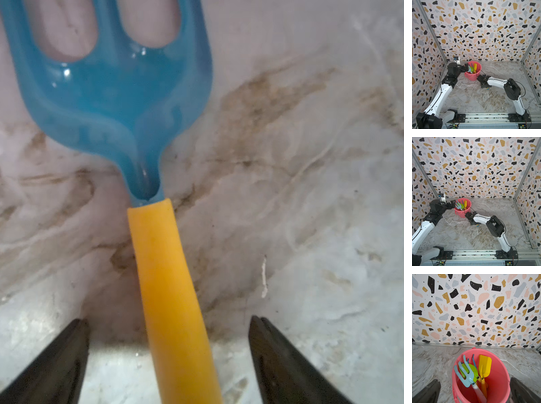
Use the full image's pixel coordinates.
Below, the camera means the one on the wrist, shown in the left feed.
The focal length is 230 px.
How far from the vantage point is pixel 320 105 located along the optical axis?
0.112 m

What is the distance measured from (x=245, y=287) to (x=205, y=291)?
20mm

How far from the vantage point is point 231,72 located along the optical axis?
98mm

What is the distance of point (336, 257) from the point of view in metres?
0.123

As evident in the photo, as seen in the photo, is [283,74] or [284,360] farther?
[283,74]

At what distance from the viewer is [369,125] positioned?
12.1cm

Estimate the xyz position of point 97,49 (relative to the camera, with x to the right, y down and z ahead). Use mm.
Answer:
(-40, -54, 81)

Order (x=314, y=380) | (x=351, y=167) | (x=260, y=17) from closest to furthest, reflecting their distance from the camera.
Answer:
(x=314, y=380)
(x=260, y=17)
(x=351, y=167)

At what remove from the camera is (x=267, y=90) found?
104 millimetres

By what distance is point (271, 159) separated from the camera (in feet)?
0.354

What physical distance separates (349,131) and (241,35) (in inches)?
2.59

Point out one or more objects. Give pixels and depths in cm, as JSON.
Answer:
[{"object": "dark-blue rake", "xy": [119, 90], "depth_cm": 8.4}]

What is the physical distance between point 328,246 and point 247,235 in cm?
4.3

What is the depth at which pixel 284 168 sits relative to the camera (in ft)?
0.362

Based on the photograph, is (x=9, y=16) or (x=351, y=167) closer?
(x=9, y=16)

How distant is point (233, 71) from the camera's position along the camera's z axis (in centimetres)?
9.9

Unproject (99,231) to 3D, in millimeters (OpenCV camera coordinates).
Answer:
(-43, 11, 89)

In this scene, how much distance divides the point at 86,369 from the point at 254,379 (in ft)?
0.265
